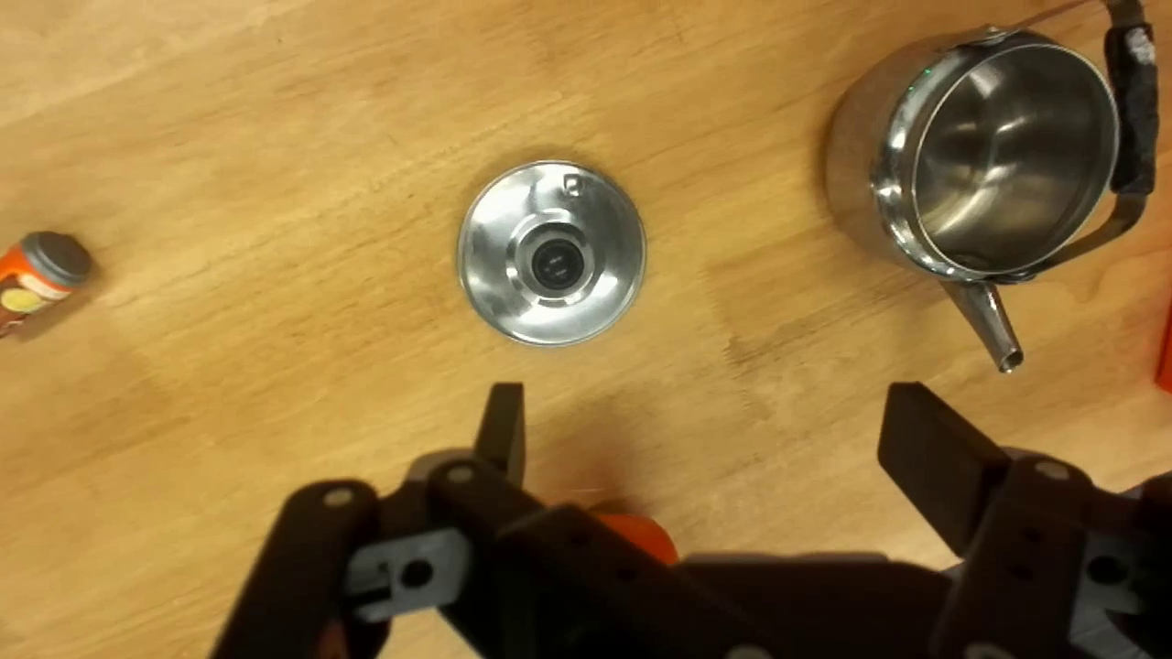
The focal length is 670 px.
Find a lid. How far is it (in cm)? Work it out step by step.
Pixel: (495, 257)
Opposite edges: (457, 253), (646, 253)
Size in pixels = 646 - 457 = 189 px
True size ≈ 9.6 cm
Distance = focal length × true size / size in pixels = 670 × 9.6 / 189 = 34.0 cm
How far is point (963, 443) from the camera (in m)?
0.130
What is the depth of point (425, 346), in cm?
35.6
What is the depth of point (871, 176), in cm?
30.6
